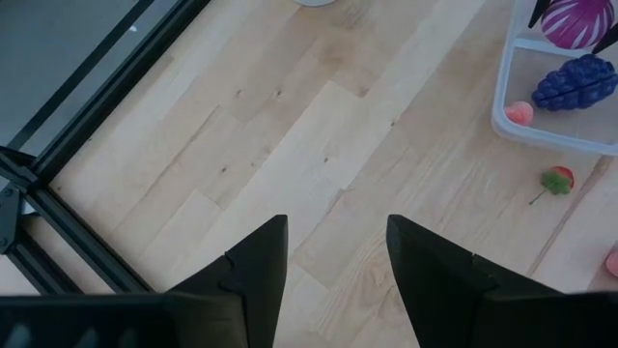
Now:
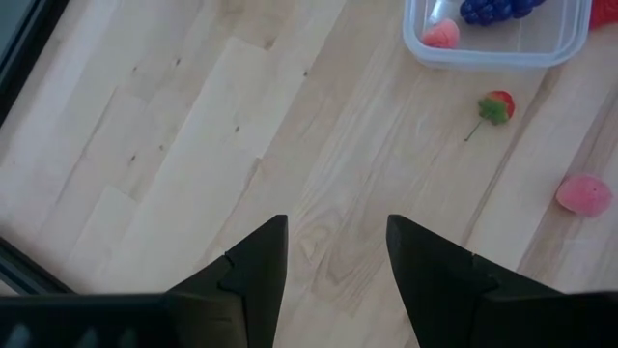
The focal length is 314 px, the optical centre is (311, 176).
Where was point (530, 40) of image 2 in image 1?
[588, 129]
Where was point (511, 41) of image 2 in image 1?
[572, 127]
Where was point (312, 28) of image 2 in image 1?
[402, 87]
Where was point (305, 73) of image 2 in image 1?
[392, 124]
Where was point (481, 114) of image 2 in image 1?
[543, 184]
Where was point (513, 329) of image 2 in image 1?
on the gripper
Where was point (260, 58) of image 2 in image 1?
[353, 103]
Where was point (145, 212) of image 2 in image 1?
[228, 220]
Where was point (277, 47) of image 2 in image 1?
[370, 97]
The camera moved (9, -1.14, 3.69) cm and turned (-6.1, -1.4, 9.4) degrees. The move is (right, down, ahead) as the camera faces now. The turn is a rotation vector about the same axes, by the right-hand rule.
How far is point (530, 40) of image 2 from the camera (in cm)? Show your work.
Same point in image 1: (588, 129)
Lens distortion: small
Without the rotation = (588, 129) rotated by (6.1, 1.4, -9.4) degrees = (596, 45)
Parallax in x = 596 - 530 = 66 px
Pixels from centre = 596 - 311 = 285 px
Depth = (focal length · move right - pixels from centre · move ahead) / parallax = (314 · 9 - 285 · 3.69) / 66 = (2826 - 1051.65) / 66 = 1774.35 / 66 = 26.9 cm
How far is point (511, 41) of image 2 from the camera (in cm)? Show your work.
Same point in image 1: (572, 127)
Lens distortion: small
Without the rotation = (572, 127) rotated by (6.1, 1.4, -9.4) degrees = (579, 45)
Parallax in x = 579 - 511 = 68 px
Pixels from centre = 579 - 311 = 268 px
Depth = (focal length · move right - pixels from centre · move ahead) / parallax = (314 · 9 - 268 · 3.69) / 68 = (2826 - 988.92) / 68 = 1837.08 / 68 = 27.0 cm
